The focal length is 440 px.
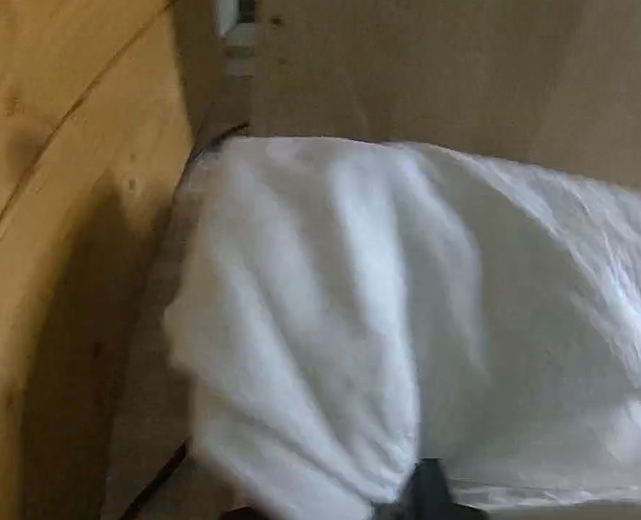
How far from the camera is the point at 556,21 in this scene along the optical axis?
22.3cm

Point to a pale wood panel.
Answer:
[501, 18]

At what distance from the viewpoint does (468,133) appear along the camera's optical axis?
0.286 m

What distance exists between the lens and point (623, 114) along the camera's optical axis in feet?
0.858

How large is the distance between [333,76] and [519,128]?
0.132 meters

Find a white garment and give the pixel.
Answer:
[430,303]

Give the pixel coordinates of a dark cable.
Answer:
[144, 496]

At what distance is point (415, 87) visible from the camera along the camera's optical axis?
0.881 feet

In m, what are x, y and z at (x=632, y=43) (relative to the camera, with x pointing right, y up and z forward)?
(0.203, 0.164, 0.221)

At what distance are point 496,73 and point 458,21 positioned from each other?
44 mm

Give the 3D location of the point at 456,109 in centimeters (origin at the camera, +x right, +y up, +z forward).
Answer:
(8.8, 10.5, 27.7)

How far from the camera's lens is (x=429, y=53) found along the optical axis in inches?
9.94

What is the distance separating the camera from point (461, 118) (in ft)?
0.919

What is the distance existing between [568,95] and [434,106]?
0.097m

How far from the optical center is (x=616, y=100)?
0.255 meters

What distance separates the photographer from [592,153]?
11.21 inches

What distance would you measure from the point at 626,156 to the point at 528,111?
0.317ft
